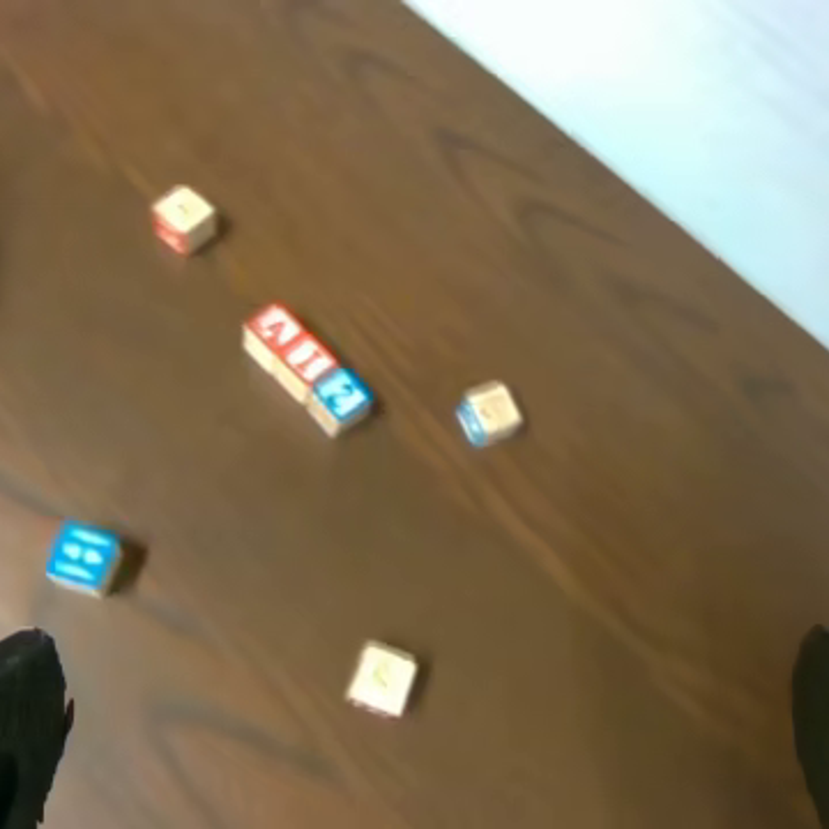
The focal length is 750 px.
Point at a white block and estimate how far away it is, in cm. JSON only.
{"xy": [385, 675], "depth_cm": 42.8}
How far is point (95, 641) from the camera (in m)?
0.429
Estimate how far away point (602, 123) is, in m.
0.691
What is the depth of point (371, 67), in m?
0.667
